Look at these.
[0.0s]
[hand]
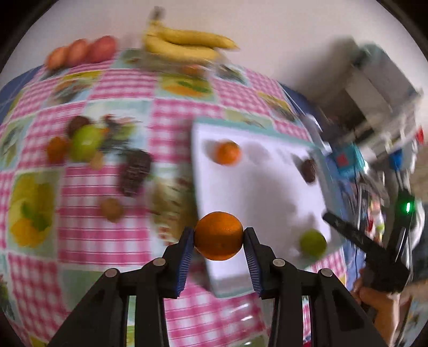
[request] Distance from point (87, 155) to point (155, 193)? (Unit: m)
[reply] 0.103
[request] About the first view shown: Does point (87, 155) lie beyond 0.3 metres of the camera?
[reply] No
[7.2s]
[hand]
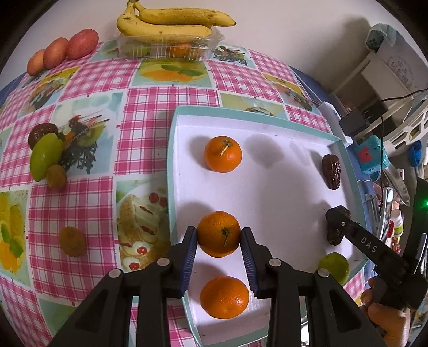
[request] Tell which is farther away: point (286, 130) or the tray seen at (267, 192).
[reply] point (286, 130)
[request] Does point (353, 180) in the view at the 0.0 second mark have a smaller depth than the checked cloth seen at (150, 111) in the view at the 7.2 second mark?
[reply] No
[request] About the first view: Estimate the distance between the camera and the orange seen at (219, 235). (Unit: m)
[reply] 0.108
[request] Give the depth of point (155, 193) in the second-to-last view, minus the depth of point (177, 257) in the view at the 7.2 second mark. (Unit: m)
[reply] 0.112
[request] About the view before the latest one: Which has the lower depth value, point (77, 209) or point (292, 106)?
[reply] point (77, 209)
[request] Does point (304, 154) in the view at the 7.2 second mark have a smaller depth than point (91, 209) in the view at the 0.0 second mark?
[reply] No
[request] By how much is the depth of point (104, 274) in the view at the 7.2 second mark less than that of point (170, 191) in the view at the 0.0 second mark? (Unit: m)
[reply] 0.093
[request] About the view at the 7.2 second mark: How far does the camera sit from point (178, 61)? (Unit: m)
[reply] 0.220
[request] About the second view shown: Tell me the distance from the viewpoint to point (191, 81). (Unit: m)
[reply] 0.202
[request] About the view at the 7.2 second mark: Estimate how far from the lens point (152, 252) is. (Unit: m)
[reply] 0.129
